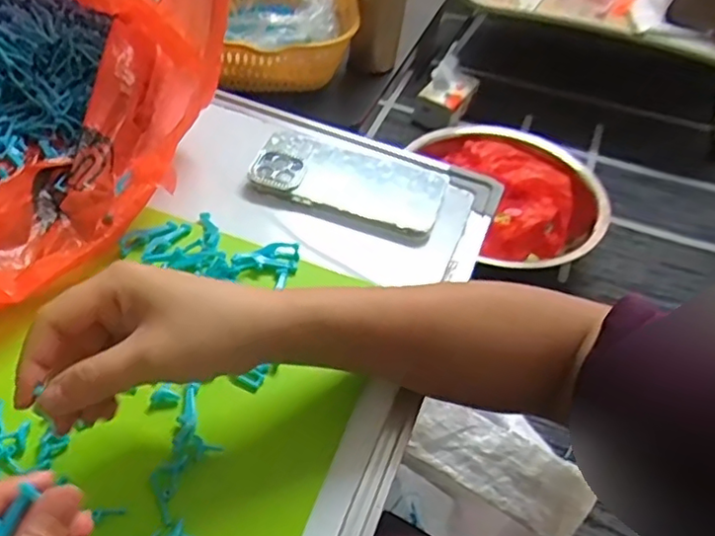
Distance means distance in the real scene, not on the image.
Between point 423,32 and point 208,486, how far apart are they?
1526 mm

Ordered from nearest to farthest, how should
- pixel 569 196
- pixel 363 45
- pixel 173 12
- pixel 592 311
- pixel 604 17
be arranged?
1. pixel 592 311
2. pixel 173 12
3. pixel 363 45
4. pixel 569 196
5. pixel 604 17

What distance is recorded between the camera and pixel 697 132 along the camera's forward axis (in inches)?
56.53

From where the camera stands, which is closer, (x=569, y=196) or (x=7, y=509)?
(x=7, y=509)

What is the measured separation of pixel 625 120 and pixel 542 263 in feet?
1.933

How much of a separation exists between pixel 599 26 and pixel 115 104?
3.473 ft

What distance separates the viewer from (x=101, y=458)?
13.82 inches

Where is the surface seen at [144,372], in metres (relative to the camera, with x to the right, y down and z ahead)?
(-0.105, 0.051, 0.293)

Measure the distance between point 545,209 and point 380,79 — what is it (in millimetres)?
407

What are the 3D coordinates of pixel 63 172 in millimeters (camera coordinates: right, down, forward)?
(-235, -77, 474)

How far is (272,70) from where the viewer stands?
0.729 meters

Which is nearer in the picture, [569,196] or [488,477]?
[488,477]

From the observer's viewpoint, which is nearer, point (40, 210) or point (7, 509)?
point (7, 509)

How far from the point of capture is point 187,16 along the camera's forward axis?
0.520 meters

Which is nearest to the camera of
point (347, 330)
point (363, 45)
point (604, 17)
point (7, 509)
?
point (7, 509)

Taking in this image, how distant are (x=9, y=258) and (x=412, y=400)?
0.300 meters

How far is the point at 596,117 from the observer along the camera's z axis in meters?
1.506

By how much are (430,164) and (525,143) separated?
717 mm

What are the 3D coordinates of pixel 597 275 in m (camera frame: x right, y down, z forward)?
(0.407, 0.017, 1.161)

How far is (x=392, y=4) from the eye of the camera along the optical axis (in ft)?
2.617

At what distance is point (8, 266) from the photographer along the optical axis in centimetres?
41.5

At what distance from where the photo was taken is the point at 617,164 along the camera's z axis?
130.2 centimetres

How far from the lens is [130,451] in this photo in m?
0.359
